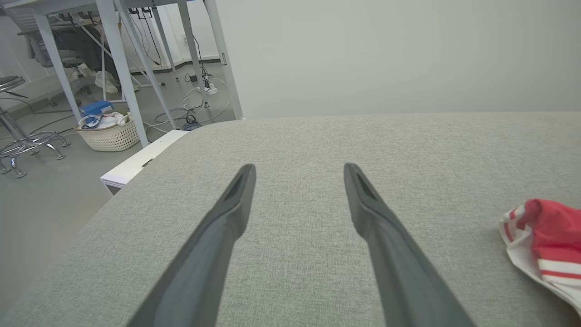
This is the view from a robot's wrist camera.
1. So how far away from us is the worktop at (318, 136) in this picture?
374 millimetres or so.
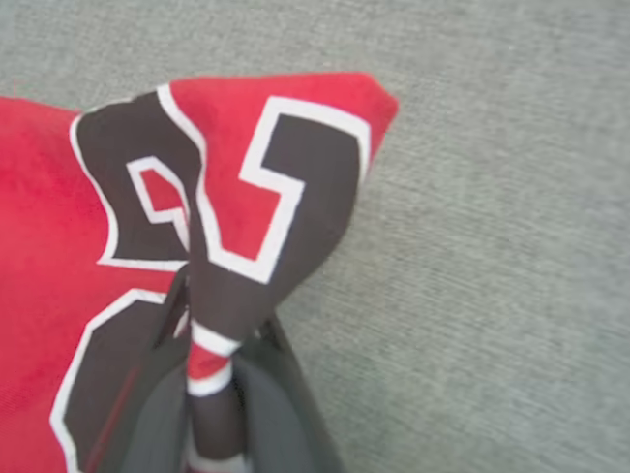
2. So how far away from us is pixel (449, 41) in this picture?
161 millimetres or so.
